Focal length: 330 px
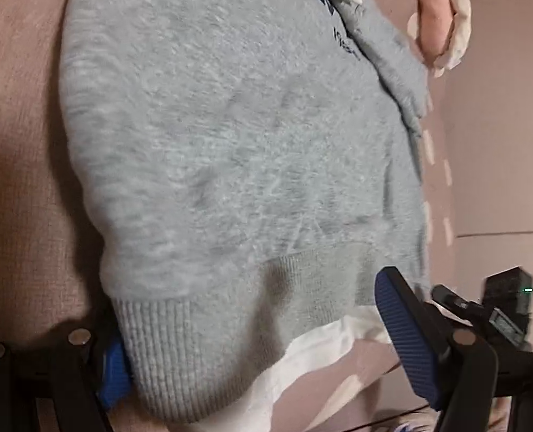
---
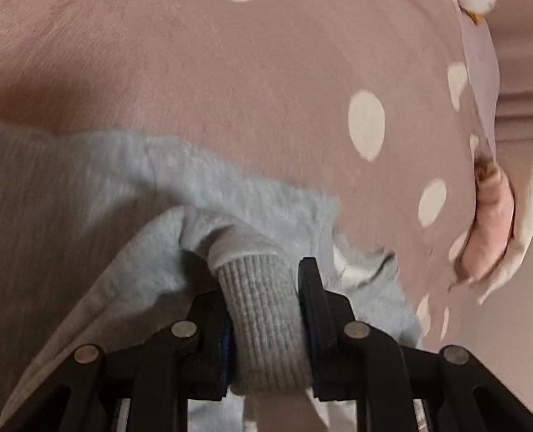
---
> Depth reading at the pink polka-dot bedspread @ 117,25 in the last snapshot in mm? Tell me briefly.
I'd say 122 millimetres.
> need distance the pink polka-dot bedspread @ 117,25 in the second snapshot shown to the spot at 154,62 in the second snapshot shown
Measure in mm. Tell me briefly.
Looks like 27 millimetres.
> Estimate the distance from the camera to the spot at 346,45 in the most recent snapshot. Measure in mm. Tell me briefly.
The depth is 244 millimetres.
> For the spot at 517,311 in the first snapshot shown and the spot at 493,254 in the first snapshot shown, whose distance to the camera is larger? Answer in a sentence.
The more distant is the spot at 493,254 in the first snapshot shown.
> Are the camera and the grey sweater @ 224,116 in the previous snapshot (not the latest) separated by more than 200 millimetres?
no
